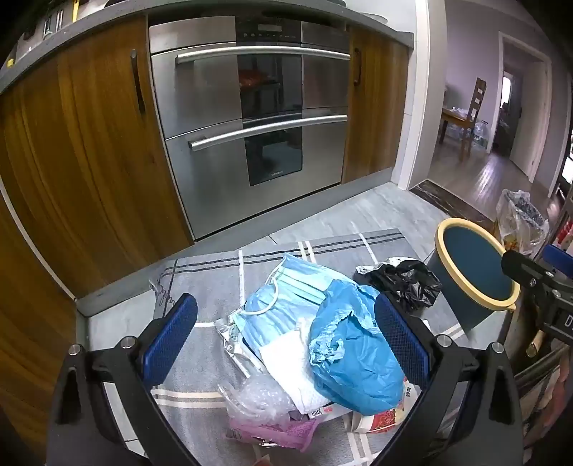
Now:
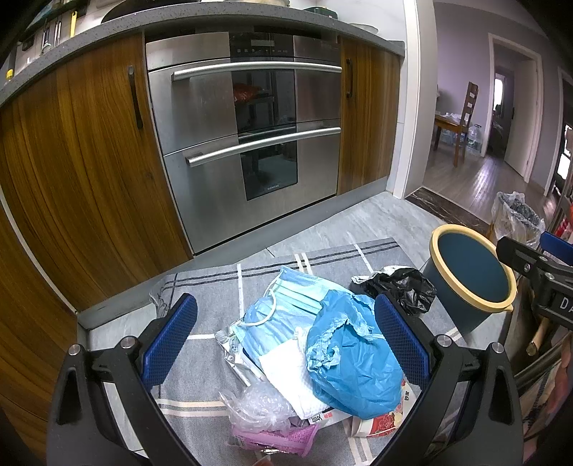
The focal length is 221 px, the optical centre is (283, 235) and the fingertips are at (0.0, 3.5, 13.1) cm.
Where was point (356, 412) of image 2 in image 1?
[358, 407]
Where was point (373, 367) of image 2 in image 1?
[376, 362]
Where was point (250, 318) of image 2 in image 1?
[251, 307]
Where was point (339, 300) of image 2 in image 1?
[343, 291]
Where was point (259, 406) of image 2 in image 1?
[259, 399]
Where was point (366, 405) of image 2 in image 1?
[369, 402]
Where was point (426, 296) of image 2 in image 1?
[431, 290]
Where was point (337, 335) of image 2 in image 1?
[341, 327]
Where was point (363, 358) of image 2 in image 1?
[366, 352]
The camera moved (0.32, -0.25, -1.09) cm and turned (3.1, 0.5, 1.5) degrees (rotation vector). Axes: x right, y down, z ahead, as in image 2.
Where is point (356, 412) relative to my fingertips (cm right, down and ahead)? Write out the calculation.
In image 1: (358, 407)
Lens distortion: too large to triangulate
Depth by eye ≈ 16.6 cm
Right of the camera ≈ 7.6 cm
Down from the camera ≈ 18.4 cm
Offset = (right, down, depth) − fingertips = (7.6, 18.4, 16.6) − (0.0, 3.5, 13.1) = (7.6, 14.9, 3.5) cm
Is that point where the fingertips would close? no
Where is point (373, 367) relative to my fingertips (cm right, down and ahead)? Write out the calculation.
In image 1: (376, 362)
Lens distortion: too large to triangulate
Depth by eye ≈ 22.0 cm
Right of the camera ≈ 11.0 cm
Down from the camera ≈ 16.2 cm
Offset = (right, down, depth) − fingertips = (11.0, 16.2, 22.0) − (0.0, 3.5, 13.1) = (11.0, 12.7, 8.9) cm
Is that point where the fingertips would close? no
